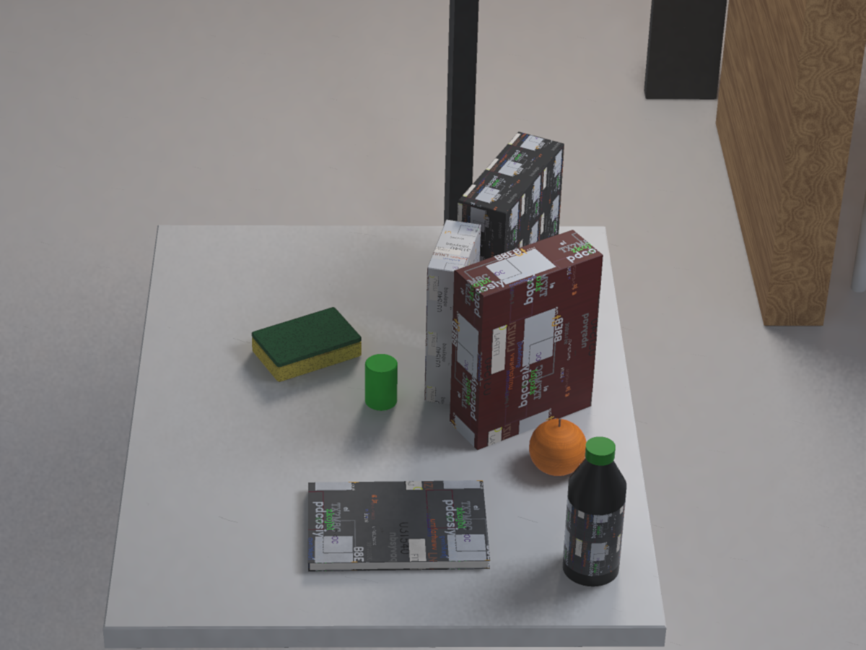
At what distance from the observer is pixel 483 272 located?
2.413m

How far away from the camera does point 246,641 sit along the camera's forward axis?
2281 millimetres

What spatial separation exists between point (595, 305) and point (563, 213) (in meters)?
1.909

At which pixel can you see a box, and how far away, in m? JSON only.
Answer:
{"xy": [524, 338], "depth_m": 2.447}

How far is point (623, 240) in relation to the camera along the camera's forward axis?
4308mm

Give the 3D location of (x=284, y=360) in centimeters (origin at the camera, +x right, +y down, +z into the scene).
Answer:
(-17.0, 4.1, 258.2)

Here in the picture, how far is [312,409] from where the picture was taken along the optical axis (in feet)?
8.383

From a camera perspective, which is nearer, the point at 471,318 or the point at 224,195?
the point at 471,318

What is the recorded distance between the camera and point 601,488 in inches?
88.92

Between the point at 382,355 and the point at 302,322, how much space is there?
140 mm

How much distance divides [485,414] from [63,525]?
1.332 meters

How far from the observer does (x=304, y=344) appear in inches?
102.70

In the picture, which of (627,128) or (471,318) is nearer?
(471,318)

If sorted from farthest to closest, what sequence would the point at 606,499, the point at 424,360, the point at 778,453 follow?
the point at 778,453
the point at 424,360
the point at 606,499

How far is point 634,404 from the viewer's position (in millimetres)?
3899

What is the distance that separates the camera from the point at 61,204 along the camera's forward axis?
4.371m

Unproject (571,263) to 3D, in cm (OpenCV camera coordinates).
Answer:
(14.9, -6.6, 243.1)

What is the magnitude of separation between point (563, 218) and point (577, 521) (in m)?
2.123

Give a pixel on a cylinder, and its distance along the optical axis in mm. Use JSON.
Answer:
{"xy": [381, 382], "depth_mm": 2531}
